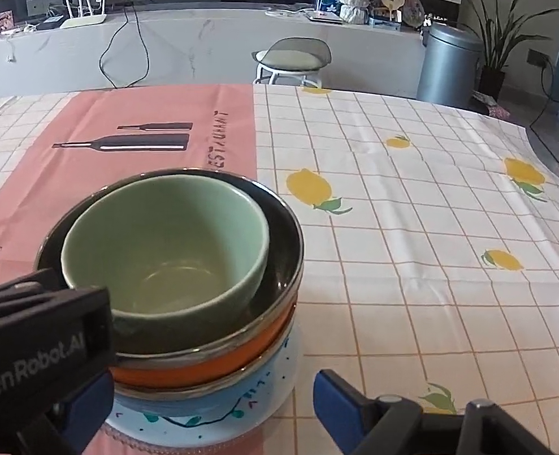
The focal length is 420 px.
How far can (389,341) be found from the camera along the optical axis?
0.298 metres

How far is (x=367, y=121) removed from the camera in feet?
1.956

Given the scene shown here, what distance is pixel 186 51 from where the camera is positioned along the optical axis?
1.621 metres

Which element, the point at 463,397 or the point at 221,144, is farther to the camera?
the point at 221,144

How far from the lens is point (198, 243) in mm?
224

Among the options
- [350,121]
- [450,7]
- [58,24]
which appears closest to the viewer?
[350,121]

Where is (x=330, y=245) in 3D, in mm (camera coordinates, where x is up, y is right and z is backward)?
(-15, 45, -375)

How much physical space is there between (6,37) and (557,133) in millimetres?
2767

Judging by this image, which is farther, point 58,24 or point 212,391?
point 58,24

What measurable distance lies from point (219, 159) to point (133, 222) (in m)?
0.266

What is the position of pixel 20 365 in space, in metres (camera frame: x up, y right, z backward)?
(-0.024, -0.046, -0.063)

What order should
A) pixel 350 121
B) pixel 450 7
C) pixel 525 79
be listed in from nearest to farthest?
1. pixel 350 121
2. pixel 450 7
3. pixel 525 79

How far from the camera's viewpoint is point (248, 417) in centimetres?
21.3

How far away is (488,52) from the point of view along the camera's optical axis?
1775 millimetres

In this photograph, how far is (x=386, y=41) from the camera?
5.509ft

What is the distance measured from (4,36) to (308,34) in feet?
4.408

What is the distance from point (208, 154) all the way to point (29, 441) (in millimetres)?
434

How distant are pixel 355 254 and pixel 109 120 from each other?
0.379 m

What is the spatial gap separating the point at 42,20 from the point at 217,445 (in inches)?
80.75

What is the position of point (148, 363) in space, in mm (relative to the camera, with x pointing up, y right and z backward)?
(-51, -48, -147)

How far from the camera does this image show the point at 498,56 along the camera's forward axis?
1.773 meters

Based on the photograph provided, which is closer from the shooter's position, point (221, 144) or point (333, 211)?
point (333, 211)

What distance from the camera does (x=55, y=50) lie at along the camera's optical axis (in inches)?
59.53
